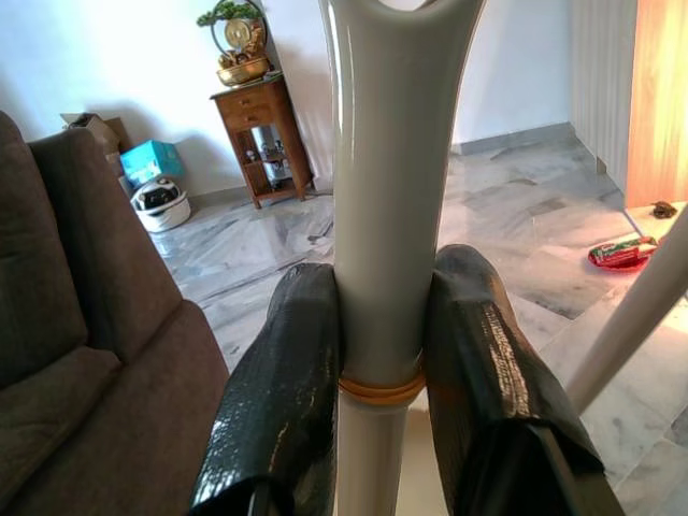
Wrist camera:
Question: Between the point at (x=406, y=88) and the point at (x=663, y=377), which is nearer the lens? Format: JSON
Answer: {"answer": "point at (x=406, y=88)"}

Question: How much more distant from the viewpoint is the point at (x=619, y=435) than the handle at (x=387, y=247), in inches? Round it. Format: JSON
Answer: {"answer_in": 32}

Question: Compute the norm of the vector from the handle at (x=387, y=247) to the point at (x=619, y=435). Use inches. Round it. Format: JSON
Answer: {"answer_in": 41}

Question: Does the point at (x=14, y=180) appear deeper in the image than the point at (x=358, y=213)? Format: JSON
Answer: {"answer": true}

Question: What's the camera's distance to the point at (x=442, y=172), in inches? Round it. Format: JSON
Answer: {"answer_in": 3}

